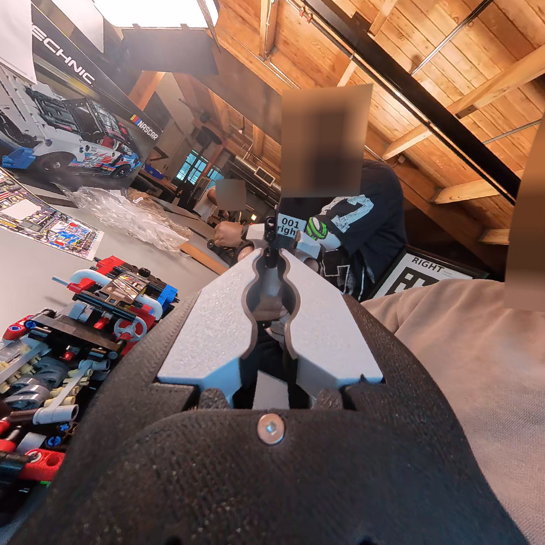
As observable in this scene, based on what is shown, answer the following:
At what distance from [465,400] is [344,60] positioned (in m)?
4.016

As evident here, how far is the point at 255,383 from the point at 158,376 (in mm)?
277

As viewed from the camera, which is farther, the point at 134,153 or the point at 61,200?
the point at 134,153

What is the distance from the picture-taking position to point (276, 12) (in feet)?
9.706

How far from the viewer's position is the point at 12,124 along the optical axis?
0.372m

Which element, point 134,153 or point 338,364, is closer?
point 338,364

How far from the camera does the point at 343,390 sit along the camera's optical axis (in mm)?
62

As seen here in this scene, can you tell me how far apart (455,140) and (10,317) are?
3.592m

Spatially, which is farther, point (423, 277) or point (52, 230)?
point (423, 277)

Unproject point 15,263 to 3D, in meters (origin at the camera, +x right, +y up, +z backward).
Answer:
(-0.274, 0.010, -0.243)

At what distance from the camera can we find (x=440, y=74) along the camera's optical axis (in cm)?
242.6

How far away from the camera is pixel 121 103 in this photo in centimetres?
49.8

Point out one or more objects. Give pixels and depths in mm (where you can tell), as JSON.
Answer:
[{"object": "lego car", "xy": [97, 321]}, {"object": "thin black lego beam", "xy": [270, 232], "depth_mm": 155}, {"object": "set box", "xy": [68, 124], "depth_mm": 436}, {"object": "sticker sheet", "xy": [44, 227], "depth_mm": 343}]

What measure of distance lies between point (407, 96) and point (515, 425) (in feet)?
10.647

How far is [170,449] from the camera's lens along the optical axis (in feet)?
0.153

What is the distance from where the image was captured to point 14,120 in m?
0.371

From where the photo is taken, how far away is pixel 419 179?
4040 mm

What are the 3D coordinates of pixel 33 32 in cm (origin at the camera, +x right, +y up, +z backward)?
(-35.1, 35.3, -33.6)
